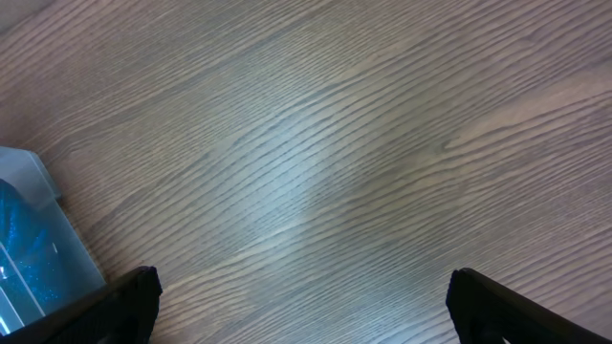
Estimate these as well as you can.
Along the camera's viewing axis, the point at (334,69) is 35.7 cm out.
Along the camera's viewing axis, the point at (156,210) is 37.3 cm out.
Along the camera's viewing axis, the container at (39,249) is 32.7 cm out.
Along the camera's viewing axis, the point at (314,326) is 36.3 cm out.
